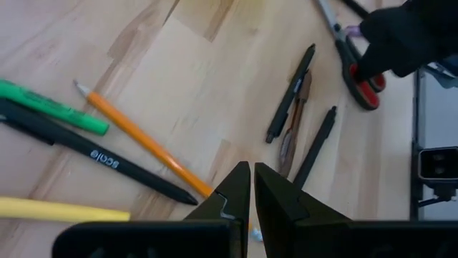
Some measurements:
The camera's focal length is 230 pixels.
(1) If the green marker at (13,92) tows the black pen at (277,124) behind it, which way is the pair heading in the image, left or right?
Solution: Left.
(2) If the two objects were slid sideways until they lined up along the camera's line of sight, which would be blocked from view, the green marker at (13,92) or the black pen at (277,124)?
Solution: The black pen.
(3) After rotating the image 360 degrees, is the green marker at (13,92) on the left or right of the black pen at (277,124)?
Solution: Left.
